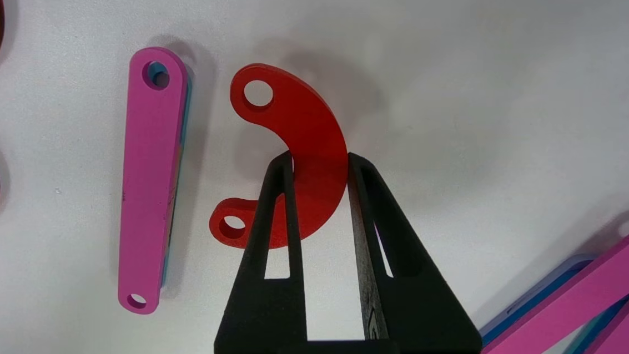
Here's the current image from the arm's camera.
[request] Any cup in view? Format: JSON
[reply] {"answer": false}
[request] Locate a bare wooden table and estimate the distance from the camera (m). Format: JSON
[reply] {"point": null, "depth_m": null}
[request] What's the distance from my viewpoint to the surface at (10, 76) (m)? Round it. Format: JSON
[reply] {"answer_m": 0.13}
[request] Camera-to-pink strip at (152, 177) range (m)? Round it. Format: JSON
[reply] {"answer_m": 0.14}
